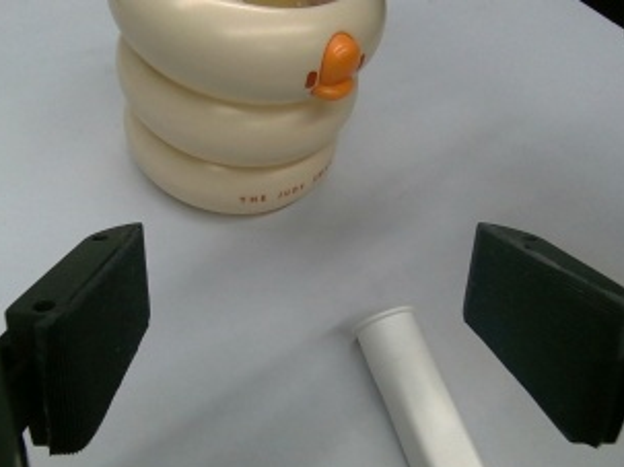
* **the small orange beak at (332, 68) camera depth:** 14.6 centimetres
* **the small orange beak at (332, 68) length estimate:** 2.1 centimetres
